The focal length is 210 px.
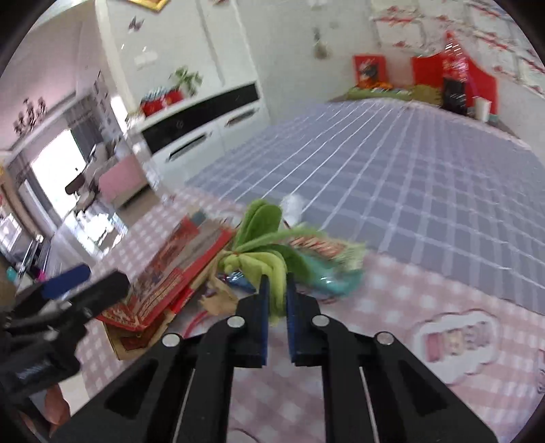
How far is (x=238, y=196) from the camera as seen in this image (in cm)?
29.6

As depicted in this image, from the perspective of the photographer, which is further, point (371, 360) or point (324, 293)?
point (324, 293)

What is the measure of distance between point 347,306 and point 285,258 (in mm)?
61

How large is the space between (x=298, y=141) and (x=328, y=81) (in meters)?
0.917

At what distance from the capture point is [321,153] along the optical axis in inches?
13.47

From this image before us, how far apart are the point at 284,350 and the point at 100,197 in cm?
362.9

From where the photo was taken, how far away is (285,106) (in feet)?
4.127

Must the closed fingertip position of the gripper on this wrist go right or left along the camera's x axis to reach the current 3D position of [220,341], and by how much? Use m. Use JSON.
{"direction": "left", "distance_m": 0.020}

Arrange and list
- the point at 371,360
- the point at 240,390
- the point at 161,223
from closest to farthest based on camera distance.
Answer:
the point at 371,360
the point at 240,390
the point at 161,223

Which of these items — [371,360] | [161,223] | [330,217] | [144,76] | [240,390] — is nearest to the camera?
[371,360]

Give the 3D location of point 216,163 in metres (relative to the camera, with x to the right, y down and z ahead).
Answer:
(-0.121, -0.135, 0.413)

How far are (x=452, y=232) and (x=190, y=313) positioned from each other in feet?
0.901

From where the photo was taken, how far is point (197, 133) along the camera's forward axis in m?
1.022

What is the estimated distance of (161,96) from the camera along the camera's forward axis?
2.806ft

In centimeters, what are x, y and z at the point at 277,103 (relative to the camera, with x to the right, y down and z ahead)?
(2.1, -87.2, 127.8)

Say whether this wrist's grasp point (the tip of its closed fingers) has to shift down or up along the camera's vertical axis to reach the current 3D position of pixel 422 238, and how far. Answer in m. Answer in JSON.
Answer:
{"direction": "up", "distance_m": 0.027}

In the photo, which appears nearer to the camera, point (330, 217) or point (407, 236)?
point (407, 236)

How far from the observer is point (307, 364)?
0.064m

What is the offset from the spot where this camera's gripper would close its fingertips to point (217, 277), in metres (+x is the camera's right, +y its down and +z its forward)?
(-0.045, 0.001, 0.024)

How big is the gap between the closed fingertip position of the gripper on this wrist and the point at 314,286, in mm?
44

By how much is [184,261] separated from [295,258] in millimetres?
102

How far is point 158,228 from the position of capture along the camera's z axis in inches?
11.30

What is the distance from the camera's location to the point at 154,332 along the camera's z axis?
15.0cm

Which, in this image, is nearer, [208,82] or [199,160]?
[199,160]

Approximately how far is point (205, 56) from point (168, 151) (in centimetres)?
92.2

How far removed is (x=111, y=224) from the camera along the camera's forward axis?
2.087 meters

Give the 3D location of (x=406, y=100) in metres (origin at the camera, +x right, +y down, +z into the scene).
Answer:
(0.514, -0.497, 0.582)
